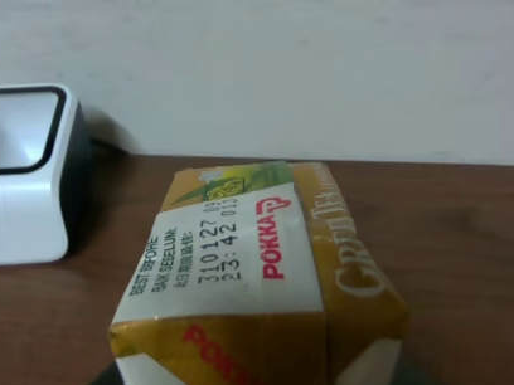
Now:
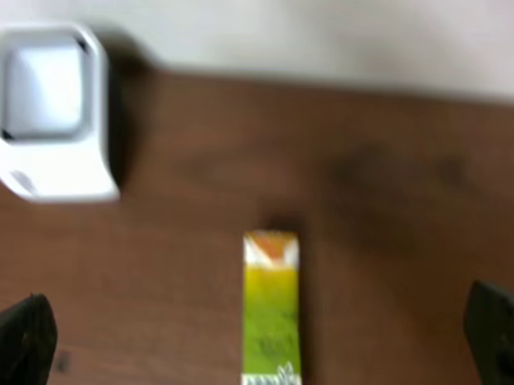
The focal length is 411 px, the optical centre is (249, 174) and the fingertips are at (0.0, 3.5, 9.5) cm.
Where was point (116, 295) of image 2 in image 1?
[38, 368]
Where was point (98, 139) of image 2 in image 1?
[55, 171]
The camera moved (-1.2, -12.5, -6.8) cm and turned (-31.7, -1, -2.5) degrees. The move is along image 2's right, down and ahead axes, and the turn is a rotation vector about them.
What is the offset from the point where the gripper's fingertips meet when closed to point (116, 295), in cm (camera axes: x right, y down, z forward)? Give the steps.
In image 1: (38, 368)
Lens distortion: small
With the camera's turn undone = (38, 368) rotated by (31.7, 1, 2.5) degrees = (62, 119)
Parallax in y = 119 - 295 = -176 px
Pixels from centre = 119 - 174 = -55 px
Depth = (focal length · move down - pixels from centre · move ahead) / parallax = (411 · (-12.5) - (-55) · (-6.8)) / (-176) = (-5137.5 - 374) / (-176) = -5511.5 / (-176) = 31.3 cm
Right of the camera = (x - centre x) · depth / focal length = (116 - 249) · 31.3 / 411 = -10.1 cm
Down from the camera = (y - centre y) · depth / focal length = (295 - 174) · 31.3 / 411 = 9.2 cm
From the fingertips = (right, down, depth) - fingertips = (-10.1, 9.2, 31.3) - (0.0, 3.5, 9.5) = (-10.1, 5.7, 21.8) cm
Between the fingers? no
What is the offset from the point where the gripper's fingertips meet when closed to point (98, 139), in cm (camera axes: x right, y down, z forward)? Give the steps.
In image 1: (55, 171)
Lens distortion: small
With the camera's turn undone = (55, 171) rotated by (31.7, 1, 2.5) degrees = (35, -94)
Parallax in y = -94 - 139 = -233 px
Pixels from centre = -94 - 174 = -268 px
Depth = (focal length · move down - pixels from centre · move ahead) / parallax = (411 · (-12.5) - (-268) · (-6.8)) / (-233) = (-5137.5 - 1822.4) / (-233) = -6959.9 / (-233) = 29.9 cm
Right of the camera = (x - centre x) · depth / focal length = (98 - 249) · 29.9 / 411 = -11.0 cm
Down from the camera = (y - centre y) · depth / focal length = (139 - 174) · 29.9 / 411 = -2.5 cm
From the fingertips = (right, down, depth) - fingertips = (-11.0, -2.5, 29.9) - (0.0, 3.5, 9.5) = (-11.0, -6.0, 20.4) cm
Between the fingers? no
